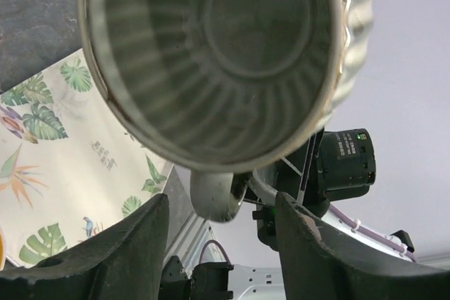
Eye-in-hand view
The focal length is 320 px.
Is the tray at 38,155 currently to the left of your hand? Yes or no?
Answer: yes
Would the gripper's fingertips be past the tray at 38,155 after a 0.5 m push forward? Yes or no?
Answer: yes
